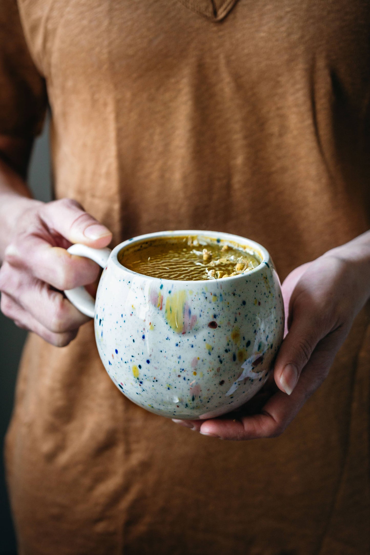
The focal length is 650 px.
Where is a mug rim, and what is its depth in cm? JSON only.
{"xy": [192, 232], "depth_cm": 39.8}
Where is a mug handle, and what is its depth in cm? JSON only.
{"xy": [81, 291], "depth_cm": 40.4}
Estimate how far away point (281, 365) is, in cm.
35.4
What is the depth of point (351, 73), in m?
0.446
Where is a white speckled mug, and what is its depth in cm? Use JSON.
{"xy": [185, 332], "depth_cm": 32.6}
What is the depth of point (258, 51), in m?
0.436
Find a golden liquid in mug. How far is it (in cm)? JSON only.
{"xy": [187, 258], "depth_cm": 38.4}
